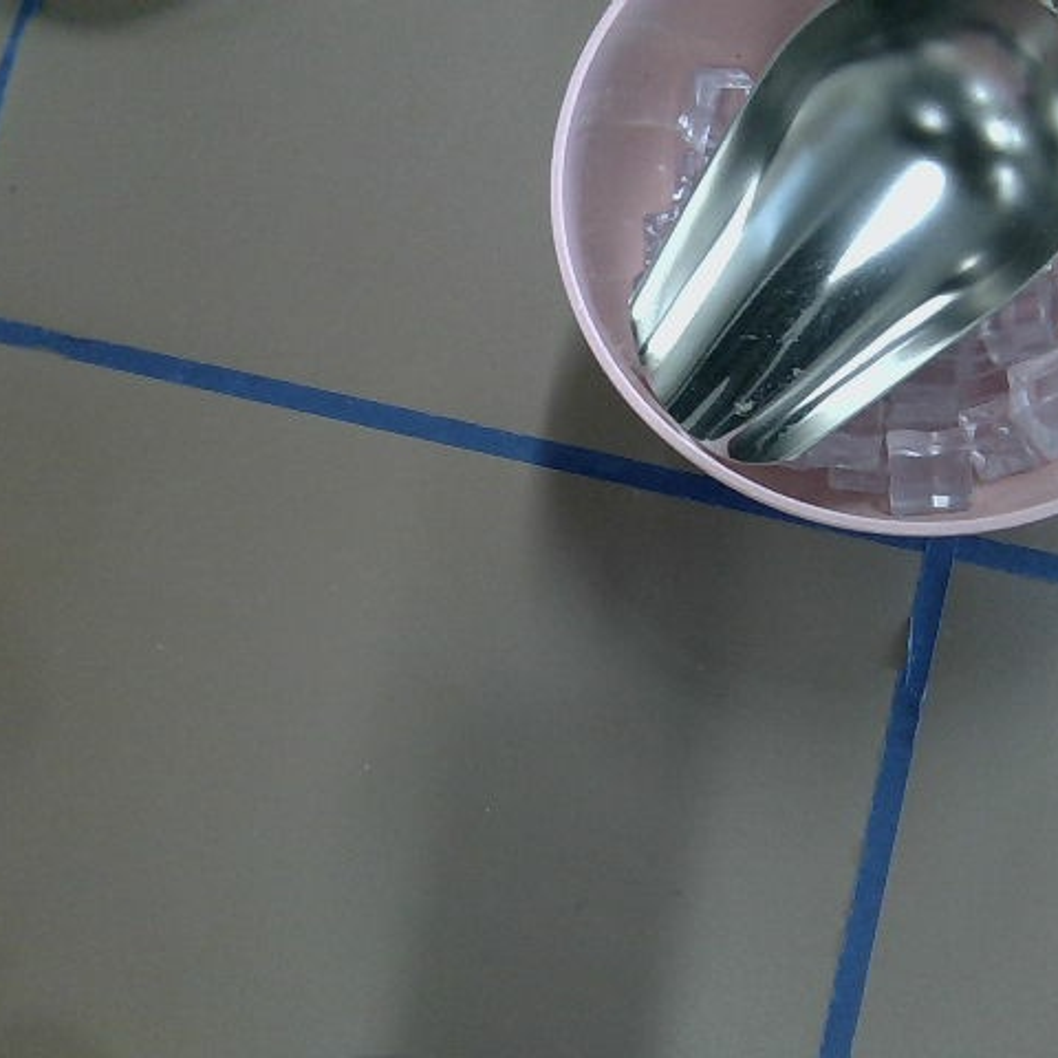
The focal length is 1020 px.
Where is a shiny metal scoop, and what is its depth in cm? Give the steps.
Pixel: (911, 164)
Edges: (761, 82), (982, 316)
Size in the image = sqrt((982 - 761)**2 + (316 - 82)**2) = 322 px
Real size ~ 9.4 cm
Depth = focal length * real size / size in the image = 1020 * 9.4 / 322 = 29.8 cm
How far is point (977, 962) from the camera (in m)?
0.338
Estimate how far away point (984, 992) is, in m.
0.337
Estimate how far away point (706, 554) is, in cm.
36.5
